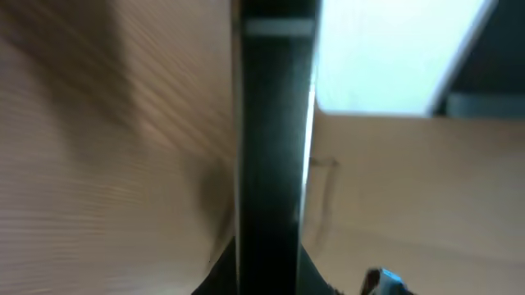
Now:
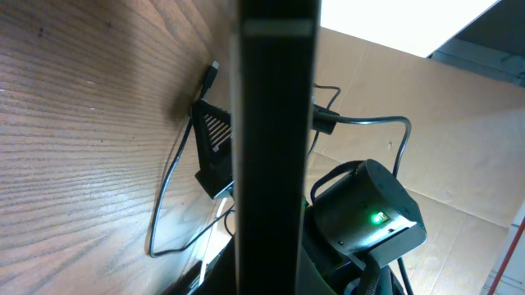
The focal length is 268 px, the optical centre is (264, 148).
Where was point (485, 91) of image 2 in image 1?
[500, 132]
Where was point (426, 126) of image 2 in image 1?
[454, 178]
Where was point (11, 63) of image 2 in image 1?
[78, 182]
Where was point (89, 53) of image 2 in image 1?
[122, 169]
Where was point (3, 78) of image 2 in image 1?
[74, 191]
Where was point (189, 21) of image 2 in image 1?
[190, 136]
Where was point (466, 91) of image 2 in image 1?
[480, 136]
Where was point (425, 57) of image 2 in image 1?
[426, 116]
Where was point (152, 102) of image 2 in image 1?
[169, 197]
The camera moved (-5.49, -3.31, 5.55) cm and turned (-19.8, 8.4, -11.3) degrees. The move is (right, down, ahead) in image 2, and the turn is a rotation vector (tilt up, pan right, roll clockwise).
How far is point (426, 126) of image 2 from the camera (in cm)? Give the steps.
Same point in image 1: (454, 178)
Lens distortion: small
Without the rotation = (454, 178) rotated by (19.8, -8.4, 11.3) degrees = (400, 116)
Disparity in x = 400 - 426 = -26 px
Pixels from centre = 400 - 264 = 136 px
Depth = (focal length * move right - pixels from centre * move ahead) / disparity = (268 * (-5.49) - 136 * 5.55) / (-26) = (-1471.32 - 754.8) / (-26) = -2226.12 / (-26) = 85.6 cm
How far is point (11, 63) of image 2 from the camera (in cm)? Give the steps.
Same point in image 1: (78, 182)
Lens distortion: small
Without the rotation = (78, 182) rotated by (19.8, -8.4, 11.3) degrees = (9, 38)
Disparity in y = 38 - 63 = -25 px
Pixels from centre = 38 - 148 = -110 px
Depth = (focal length * move down - pixels from centre * move ahead) / disparity = (268 * (-3.31) - (-110) * 5.55) / (-25) = (-887.08 - (-610.5)) / (-25) = -276.58 / (-25) = 11.1 cm
